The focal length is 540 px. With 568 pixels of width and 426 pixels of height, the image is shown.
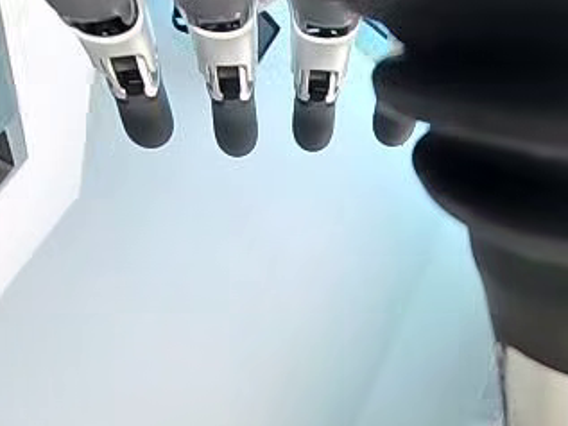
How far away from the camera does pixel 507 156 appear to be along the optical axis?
2.27 inches

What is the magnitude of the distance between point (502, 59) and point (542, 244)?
0.02 m

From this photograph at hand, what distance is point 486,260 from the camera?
6.9 centimetres

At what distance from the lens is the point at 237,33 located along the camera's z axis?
0.15 meters

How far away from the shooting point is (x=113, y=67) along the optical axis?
149 millimetres

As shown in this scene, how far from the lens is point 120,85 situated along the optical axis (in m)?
0.15

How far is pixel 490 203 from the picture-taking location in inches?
2.34

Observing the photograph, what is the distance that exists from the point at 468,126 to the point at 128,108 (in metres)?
0.13

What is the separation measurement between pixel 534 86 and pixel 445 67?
0.036 ft

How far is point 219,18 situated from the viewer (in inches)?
5.39

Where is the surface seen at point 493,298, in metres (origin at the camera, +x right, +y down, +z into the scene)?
(0.030, 0.012, 0.075)

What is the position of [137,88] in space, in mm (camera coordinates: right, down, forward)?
(-40, -35, 156)

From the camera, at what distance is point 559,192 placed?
54 millimetres

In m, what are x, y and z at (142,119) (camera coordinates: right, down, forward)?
(-0.041, -0.028, 0.168)

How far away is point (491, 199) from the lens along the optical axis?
0.06 metres
